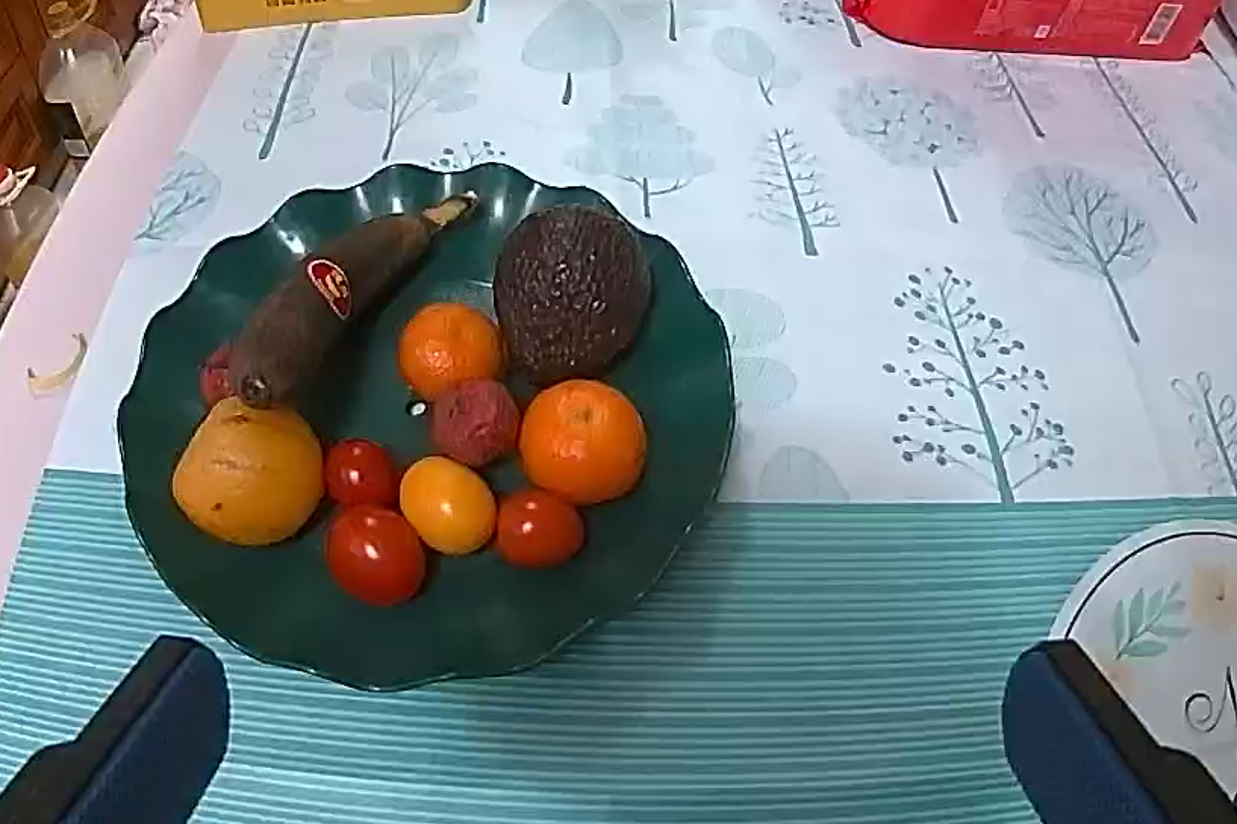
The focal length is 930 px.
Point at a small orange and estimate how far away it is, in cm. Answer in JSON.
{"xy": [448, 347], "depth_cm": 33.8}
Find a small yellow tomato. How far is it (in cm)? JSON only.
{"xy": [448, 506], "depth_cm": 31.1}
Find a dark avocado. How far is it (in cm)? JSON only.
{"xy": [574, 291], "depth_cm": 33.8}
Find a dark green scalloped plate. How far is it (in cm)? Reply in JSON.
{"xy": [249, 617], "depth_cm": 29.2}
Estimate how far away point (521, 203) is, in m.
0.41
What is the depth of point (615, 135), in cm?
47.3
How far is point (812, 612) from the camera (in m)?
0.32
